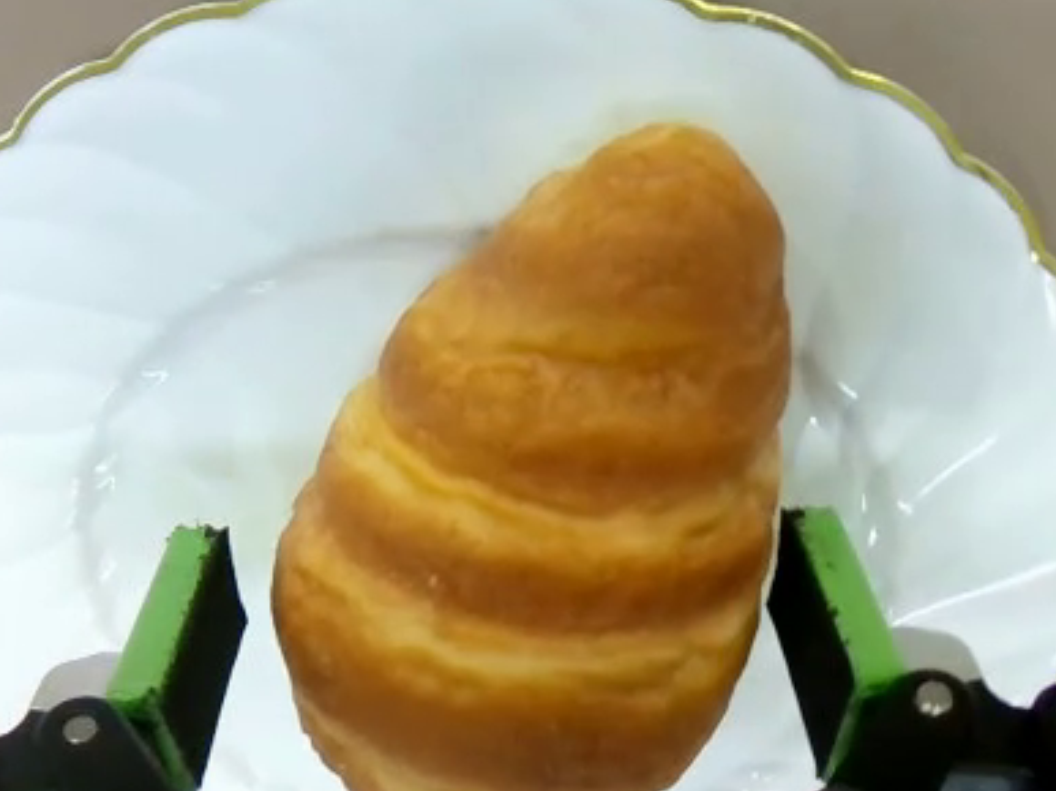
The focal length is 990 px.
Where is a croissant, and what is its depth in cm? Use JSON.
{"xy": [525, 555], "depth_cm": 11.1}
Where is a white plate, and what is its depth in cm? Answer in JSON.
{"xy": [156, 282], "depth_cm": 13.9}
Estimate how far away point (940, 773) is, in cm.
8.1
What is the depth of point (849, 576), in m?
0.117
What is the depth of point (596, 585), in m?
0.111
